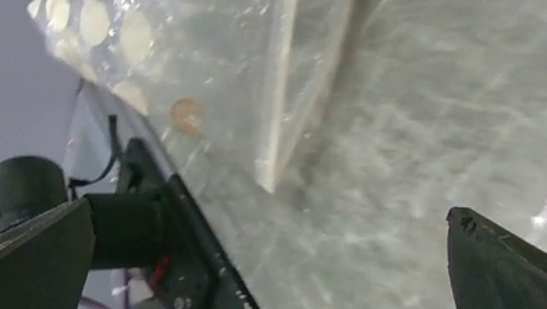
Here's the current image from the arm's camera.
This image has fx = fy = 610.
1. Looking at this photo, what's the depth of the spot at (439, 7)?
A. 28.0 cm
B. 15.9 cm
A. 28.0 cm
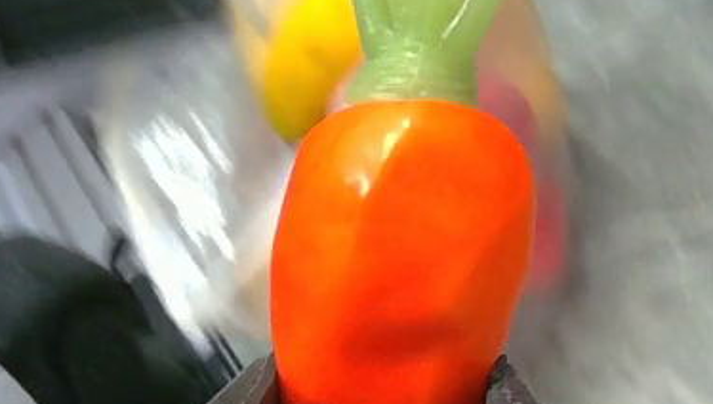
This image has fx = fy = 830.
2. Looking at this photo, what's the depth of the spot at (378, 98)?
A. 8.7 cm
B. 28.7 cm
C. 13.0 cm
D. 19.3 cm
C. 13.0 cm
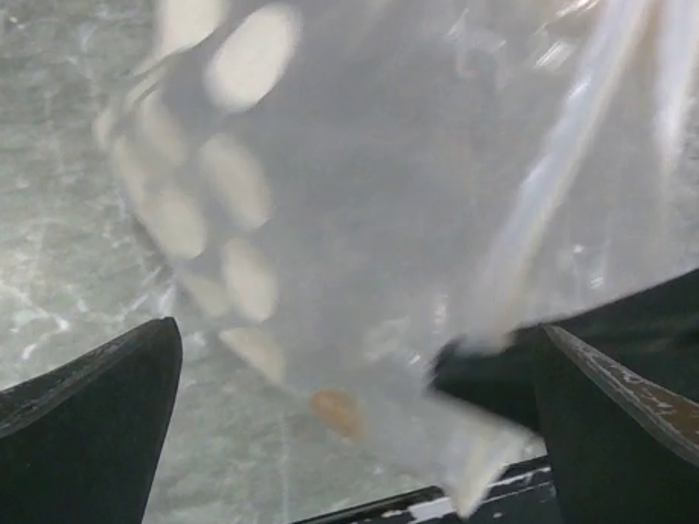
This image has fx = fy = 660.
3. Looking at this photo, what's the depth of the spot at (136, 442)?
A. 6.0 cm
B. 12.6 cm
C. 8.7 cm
B. 12.6 cm
